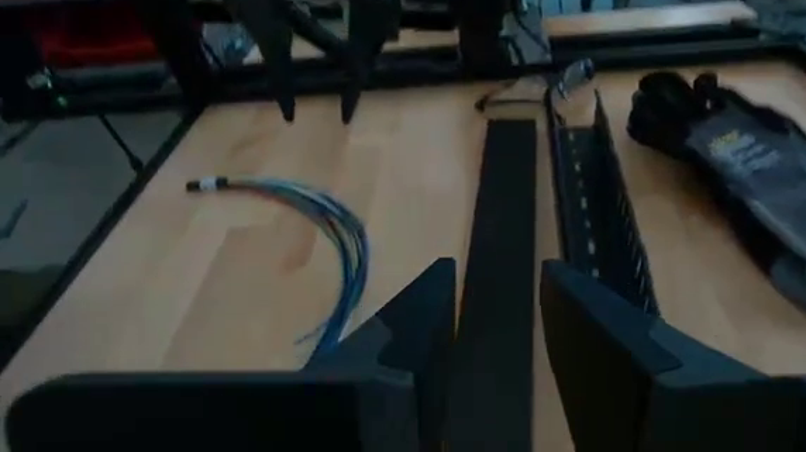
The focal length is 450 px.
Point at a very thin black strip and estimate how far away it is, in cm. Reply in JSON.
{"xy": [489, 396], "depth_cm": 27.8}
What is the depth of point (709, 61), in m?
0.536
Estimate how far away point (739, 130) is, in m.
0.369
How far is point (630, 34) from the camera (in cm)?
57.7
